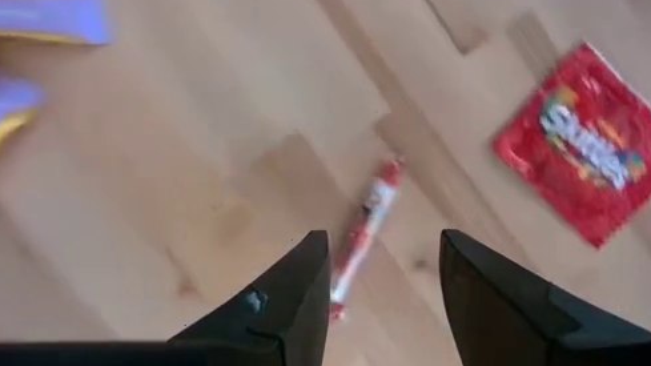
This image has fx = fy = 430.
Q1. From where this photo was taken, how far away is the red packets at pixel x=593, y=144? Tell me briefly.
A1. The distance from the camera to the red packets at pixel x=593, y=144 is 21.4cm.

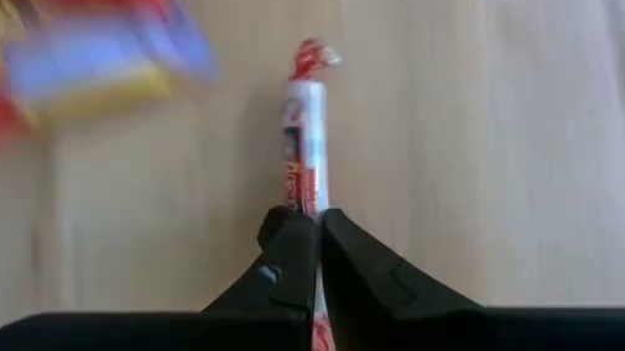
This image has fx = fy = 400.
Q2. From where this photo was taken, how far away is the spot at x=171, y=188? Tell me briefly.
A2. The distance from the camera to the spot at x=171, y=188 is 11.7cm.

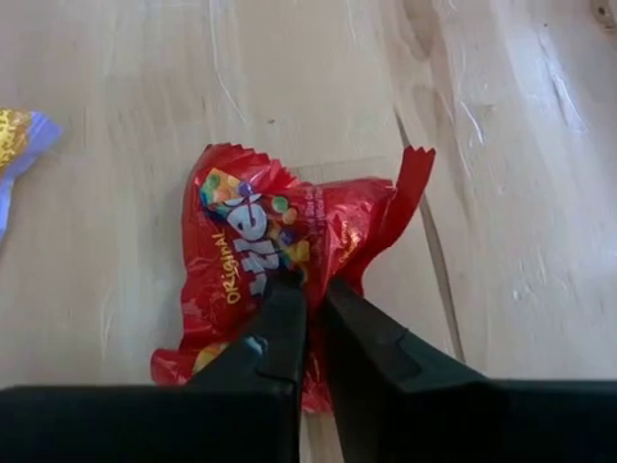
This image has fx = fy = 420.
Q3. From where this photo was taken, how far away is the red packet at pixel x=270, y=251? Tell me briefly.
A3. The distance from the camera to the red packet at pixel x=270, y=251 is 10.2cm.

